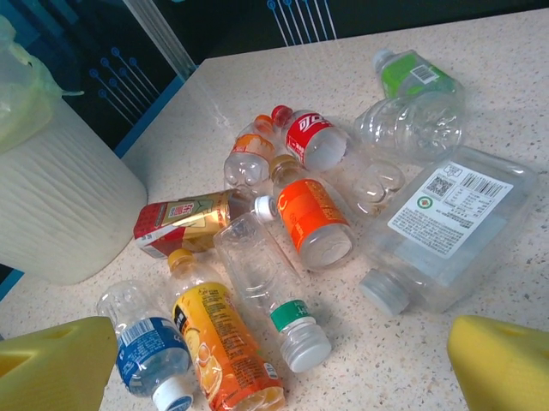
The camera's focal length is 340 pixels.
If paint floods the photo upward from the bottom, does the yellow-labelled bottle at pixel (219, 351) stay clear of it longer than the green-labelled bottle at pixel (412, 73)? No
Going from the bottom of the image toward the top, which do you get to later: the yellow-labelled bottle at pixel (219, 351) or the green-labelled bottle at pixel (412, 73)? The green-labelled bottle
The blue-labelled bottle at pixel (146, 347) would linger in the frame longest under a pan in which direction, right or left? Left
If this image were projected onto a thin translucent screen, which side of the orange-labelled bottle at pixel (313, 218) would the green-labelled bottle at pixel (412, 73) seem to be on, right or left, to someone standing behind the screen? Left
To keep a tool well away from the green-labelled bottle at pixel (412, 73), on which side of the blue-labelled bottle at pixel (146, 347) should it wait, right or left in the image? Left
